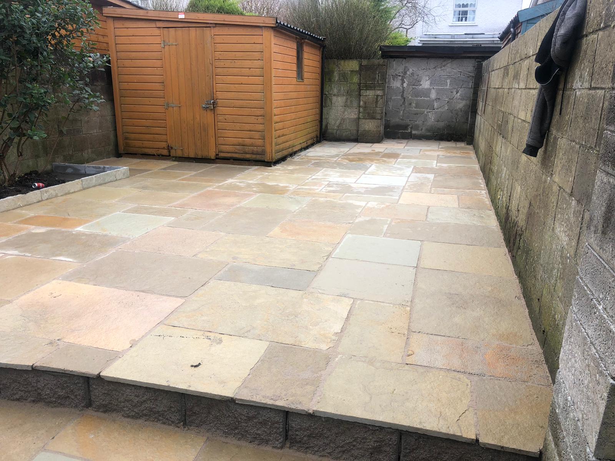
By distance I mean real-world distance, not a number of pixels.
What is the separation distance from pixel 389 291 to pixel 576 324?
1.63m

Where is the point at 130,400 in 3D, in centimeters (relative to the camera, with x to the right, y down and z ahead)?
(-84, 81, 224)

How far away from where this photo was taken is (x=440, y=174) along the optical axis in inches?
293

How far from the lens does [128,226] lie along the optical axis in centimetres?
458

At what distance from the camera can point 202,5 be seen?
13.2 m

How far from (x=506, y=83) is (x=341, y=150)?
489 cm

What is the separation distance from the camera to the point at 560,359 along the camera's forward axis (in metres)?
1.79

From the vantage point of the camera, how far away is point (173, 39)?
7.62 metres

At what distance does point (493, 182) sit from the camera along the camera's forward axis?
18.9ft

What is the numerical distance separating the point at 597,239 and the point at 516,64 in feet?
12.5

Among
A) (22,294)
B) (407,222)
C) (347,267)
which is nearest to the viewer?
(22,294)

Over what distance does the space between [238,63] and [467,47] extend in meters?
5.92

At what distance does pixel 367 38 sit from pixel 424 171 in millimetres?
6257

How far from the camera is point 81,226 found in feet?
14.9

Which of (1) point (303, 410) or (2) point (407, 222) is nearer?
(1) point (303, 410)

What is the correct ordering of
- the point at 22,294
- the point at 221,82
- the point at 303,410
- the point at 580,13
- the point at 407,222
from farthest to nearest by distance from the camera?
the point at 221,82
the point at 407,222
the point at 22,294
the point at 580,13
the point at 303,410

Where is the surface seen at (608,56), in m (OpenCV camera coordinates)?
(1.32, -0.76, 2.06)

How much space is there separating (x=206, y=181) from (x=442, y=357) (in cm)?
499

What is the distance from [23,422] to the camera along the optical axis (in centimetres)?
223

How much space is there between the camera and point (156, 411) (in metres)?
2.22

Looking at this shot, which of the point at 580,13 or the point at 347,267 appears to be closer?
the point at 580,13

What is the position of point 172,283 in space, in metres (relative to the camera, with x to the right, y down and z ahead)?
(-0.94, 0.37, 3.30)

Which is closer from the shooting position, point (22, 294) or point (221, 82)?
point (22, 294)
